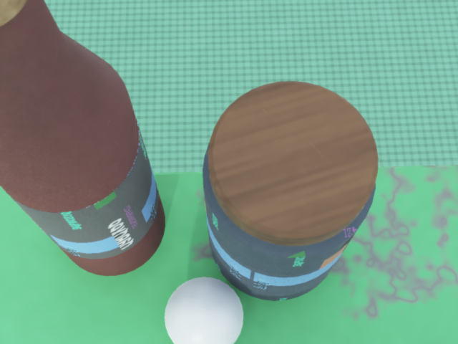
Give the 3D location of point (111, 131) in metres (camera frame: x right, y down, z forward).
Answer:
(-0.041, -0.014, 0.227)

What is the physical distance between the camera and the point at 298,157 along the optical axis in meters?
0.250

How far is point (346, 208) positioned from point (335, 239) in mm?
19

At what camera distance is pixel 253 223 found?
241 millimetres

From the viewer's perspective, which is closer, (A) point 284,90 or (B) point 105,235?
(A) point 284,90

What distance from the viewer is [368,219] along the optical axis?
36.8 cm

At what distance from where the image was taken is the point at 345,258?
360mm

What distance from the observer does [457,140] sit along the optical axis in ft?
4.098

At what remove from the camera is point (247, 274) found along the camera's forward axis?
303 mm

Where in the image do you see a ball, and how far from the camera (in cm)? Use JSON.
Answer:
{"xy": [204, 313], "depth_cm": 31.0}

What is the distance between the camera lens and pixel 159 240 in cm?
35.9

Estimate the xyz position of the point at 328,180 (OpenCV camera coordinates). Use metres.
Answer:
(0.038, 0.003, 0.247)

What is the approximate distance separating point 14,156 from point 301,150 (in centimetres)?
10.6

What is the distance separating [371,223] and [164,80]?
3.202 ft

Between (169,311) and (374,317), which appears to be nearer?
(169,311)

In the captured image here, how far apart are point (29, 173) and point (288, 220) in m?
0.094

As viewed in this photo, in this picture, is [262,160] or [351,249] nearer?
[262,160]

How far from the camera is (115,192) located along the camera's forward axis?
0.255 m
